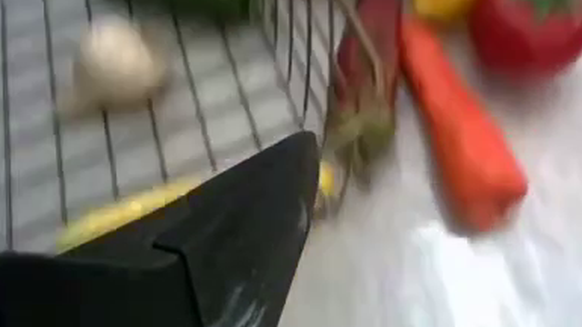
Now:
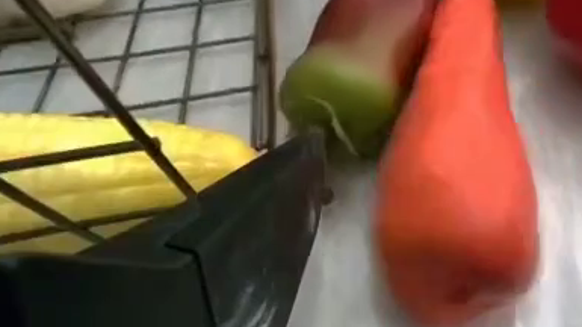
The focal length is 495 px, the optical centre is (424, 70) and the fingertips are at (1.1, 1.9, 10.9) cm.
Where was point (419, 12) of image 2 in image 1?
[396, 54]
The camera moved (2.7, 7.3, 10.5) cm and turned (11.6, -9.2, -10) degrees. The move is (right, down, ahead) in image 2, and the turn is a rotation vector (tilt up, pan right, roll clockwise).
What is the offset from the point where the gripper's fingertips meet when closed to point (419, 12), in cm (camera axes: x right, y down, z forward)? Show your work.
Same point in image 1: (396, 54)
Lens distortion: small
Without the rotation = (396, 54) rotated by (-11.6, 9.2, 10) degrees = (470, 157)
Parallax in y = 157 - 12 = 145 px
Pixels from centre = 157 - 70 = 87 px
Depth = (focal length * move down - pixels from centre * move ahead) / parallax = (495 * 7.3 - 87 * 10.5) / 145 = (3613.5 - 913.5) / 145 = 2700 / 145 = 18.6 cm
Right of the camera = (x - centre x) * depth / focal length = (419 - 424) * 18.6 / 495 = -0.2 cm
Down from the camera = (y - centre y) * depth / focal length = (12 - 70) * 18.6 / 495 = -2.2 cm
Offset = (right, down, depth) - fingertips = (-0.2, -2.2, 18.6) - (1.1, 1.9, 10.9) = (-1.3, -4.1, 7.7) cm
Would the fingertips close on that exact spot? no
